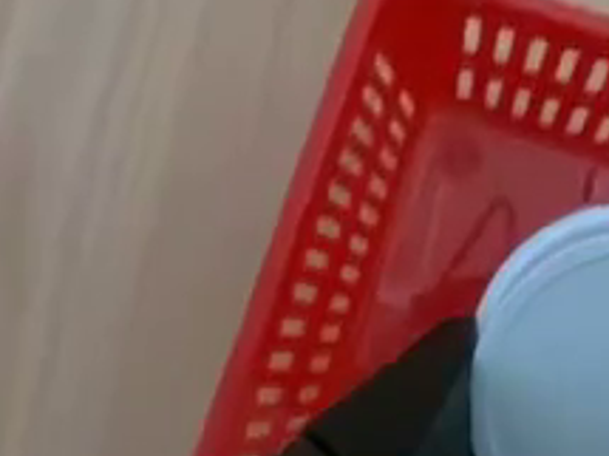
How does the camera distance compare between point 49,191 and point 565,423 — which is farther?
point 49,191

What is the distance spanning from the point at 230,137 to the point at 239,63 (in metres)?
0.02

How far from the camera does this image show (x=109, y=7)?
24.6 centimetres

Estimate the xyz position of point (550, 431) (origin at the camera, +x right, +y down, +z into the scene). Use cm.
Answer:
(2.4, 2.0, 8.7)

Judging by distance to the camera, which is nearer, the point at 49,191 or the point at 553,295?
the point at 553,295

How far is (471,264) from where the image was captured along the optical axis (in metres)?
0.22

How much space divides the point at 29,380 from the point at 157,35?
0.290 ft

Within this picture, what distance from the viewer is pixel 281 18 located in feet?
0.78

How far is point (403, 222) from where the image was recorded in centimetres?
22.6

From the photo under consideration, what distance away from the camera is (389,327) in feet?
0.73

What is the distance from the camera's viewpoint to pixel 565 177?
22.0cm

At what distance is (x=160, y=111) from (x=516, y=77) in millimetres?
91

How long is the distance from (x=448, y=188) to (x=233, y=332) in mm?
62

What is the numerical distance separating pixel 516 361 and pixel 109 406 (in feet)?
0.53

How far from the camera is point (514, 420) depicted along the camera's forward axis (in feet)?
0.29

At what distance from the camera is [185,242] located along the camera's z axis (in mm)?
236

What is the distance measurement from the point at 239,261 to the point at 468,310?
0.06 metres

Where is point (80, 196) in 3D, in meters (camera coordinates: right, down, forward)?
(-0.052, -0.008, 0.241)

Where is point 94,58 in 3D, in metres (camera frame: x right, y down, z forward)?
(-0.050, -0.042, 0.245)

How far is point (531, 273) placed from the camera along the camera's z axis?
89 mm
